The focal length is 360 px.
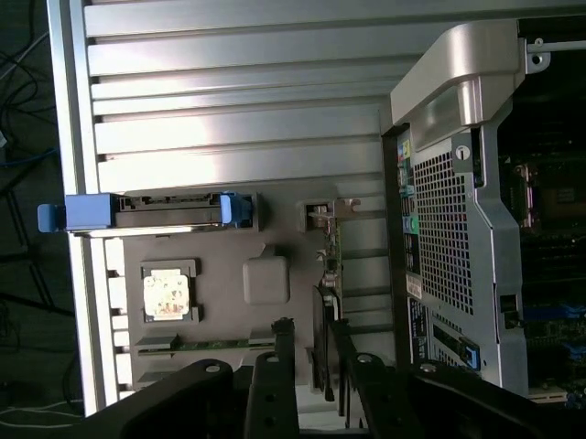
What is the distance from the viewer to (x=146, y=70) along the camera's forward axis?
36.7 cm

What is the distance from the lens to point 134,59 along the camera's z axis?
1.201 feet

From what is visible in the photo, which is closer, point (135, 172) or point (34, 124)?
point (135, 172)

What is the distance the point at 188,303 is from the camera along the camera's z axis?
0.351 metres

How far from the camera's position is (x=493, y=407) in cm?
8.2

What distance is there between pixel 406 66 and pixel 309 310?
270 millimetres

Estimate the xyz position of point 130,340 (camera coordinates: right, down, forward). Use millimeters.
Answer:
(-165, 120, 366)

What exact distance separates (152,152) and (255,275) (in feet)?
0.708

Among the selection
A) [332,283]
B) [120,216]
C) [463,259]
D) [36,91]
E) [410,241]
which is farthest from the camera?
[36,91]

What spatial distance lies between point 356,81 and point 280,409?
0.351m

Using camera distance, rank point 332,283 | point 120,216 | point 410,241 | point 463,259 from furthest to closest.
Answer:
point 410,241 → point 332,283 → point 463,259 → point 120,216

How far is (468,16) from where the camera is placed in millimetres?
365

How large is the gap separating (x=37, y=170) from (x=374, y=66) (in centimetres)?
122.1

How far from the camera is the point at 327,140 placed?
14.61 inches

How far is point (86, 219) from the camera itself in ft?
0.687

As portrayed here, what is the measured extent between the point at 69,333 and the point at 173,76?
46.25 inches

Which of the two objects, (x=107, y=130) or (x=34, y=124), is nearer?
(x=107, y=130)

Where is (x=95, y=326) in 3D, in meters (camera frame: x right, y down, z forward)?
(-0.205, 0.107, 0.372)

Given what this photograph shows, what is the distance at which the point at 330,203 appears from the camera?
32.2cm

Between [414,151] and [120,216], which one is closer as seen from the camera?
[120,216]

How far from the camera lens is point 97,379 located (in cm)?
37.1

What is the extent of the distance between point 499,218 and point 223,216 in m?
0.161

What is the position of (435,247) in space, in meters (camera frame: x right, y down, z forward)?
(0.113, 0.019, 0.284)
